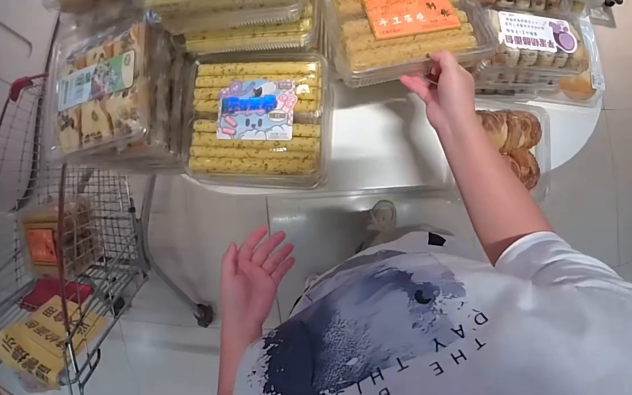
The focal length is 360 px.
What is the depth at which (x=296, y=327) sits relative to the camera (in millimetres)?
314

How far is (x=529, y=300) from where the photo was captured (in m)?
0.210

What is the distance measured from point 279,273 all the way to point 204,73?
33.0 cm

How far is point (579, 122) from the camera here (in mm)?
680

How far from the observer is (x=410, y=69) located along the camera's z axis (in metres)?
0.446

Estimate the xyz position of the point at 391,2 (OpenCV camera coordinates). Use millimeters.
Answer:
(94, -265, 422)

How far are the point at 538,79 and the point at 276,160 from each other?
496 mm

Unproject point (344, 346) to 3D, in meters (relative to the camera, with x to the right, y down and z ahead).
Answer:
(0.018, 0.121, 0.270)

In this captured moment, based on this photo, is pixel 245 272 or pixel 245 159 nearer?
pixel 245 272

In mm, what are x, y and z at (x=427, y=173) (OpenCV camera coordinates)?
(225, -48, 692)

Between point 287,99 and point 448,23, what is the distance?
261 mm

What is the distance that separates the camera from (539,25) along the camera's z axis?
1.397 feet

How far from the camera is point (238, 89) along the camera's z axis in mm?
526

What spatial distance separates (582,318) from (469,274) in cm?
10.1

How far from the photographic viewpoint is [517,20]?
43.0 centimetres

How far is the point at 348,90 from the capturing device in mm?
724

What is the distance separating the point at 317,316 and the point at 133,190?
0.836 metres

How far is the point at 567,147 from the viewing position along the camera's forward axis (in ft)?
2.301

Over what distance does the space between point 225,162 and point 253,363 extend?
32.0 cm
